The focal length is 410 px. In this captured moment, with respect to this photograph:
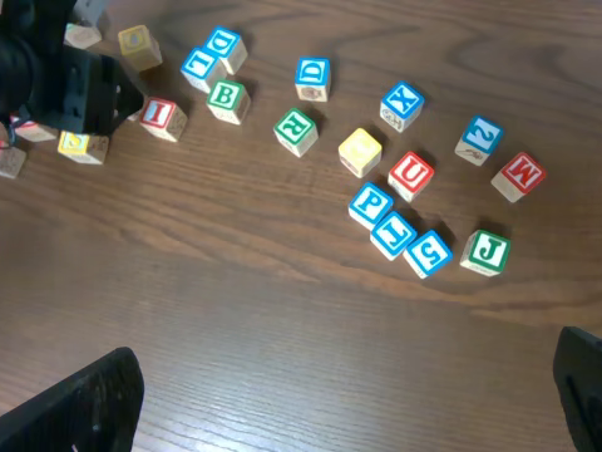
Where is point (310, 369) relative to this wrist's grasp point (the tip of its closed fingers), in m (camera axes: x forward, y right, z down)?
(0.272, 0.001, 0.095)

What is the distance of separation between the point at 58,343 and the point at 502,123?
48.3 cm

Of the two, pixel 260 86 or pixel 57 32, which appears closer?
pixel 57 32

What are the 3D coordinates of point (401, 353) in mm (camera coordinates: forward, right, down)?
(357, 91, 114)

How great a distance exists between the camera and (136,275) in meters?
0.412

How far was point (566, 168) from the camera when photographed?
368 mm

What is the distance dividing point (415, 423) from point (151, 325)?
25.8 cm

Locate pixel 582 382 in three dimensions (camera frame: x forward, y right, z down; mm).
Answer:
(80, 59, 33)

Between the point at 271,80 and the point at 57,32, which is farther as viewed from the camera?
the point at 271,80

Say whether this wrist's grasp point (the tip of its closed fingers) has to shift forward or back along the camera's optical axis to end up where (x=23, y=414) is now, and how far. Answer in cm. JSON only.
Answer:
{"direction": "back", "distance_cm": 2.4}

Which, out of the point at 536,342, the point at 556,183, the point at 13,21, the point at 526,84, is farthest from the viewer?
the point at 526,84

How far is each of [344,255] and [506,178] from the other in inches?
6.37

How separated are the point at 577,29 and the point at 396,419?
42.9 cm

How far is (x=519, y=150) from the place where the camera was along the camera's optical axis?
0.379 metres

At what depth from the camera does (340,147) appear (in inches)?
14.81

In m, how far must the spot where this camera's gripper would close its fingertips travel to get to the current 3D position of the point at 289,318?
0.290

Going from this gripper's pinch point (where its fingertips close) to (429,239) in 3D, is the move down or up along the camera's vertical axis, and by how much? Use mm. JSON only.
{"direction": "up", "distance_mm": 23}

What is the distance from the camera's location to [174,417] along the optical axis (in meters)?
0.377

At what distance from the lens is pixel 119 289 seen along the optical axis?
41.1cm

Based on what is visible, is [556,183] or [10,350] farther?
[10,350]

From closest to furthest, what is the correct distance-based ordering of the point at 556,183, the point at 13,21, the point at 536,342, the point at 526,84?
the point at 13,21, the point at 536,342, the point at 556,183, the point at 526,84

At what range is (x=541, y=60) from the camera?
395 mm

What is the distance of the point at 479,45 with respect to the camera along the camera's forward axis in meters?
0.409

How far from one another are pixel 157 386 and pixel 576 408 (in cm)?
37.4

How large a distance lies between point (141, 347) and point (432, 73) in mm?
394

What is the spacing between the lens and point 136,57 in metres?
0.440

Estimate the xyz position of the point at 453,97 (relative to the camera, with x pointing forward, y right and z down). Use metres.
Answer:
(0.401, 0.156, -0.131)
